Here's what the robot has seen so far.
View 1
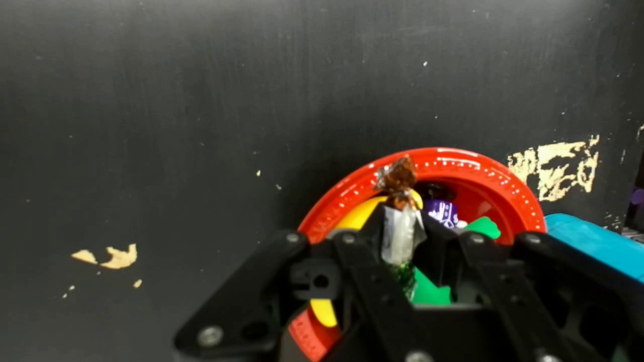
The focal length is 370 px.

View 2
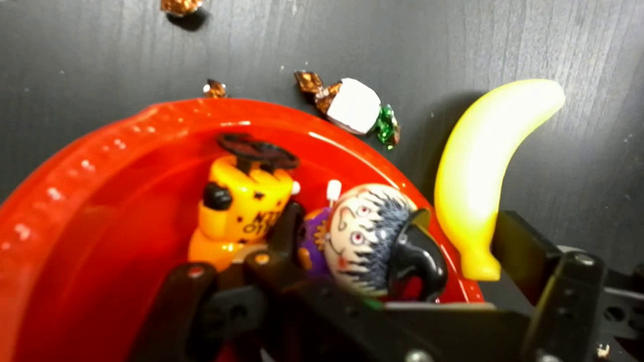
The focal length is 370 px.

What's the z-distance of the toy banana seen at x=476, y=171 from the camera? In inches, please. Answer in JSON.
{"result_in": 6.4}
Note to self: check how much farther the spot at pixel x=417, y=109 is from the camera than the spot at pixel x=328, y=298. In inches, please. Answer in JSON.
{"result_in": 3.7}
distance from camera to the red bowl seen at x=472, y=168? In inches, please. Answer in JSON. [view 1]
{"result_in": 8.1}
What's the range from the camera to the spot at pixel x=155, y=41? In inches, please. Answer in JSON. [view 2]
{"result_in": 6.3}
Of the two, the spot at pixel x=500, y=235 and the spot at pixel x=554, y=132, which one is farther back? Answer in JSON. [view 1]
{"result": "spot at pixel x=554, y=132"}
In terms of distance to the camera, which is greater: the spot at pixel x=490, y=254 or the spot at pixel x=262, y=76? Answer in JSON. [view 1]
{"result": "spot at pixel x=262, y=76"}
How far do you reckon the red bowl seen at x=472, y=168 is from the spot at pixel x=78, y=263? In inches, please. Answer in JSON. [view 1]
{"result_in": 10.2}
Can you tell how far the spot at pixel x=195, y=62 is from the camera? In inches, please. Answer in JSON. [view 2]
{"result_in": 6.4}
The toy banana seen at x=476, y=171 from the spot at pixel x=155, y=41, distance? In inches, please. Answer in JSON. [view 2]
{"result_in": 5.9}
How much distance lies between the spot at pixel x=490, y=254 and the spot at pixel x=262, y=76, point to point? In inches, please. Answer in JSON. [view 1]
{"result_in": 6.6}
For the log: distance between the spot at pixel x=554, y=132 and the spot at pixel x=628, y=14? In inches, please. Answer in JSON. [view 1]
{"result_in": 3.4}
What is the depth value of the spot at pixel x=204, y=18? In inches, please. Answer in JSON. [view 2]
{"result_in": 6.3}
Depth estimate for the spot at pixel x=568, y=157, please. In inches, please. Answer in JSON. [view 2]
{"result_in": 7.9}
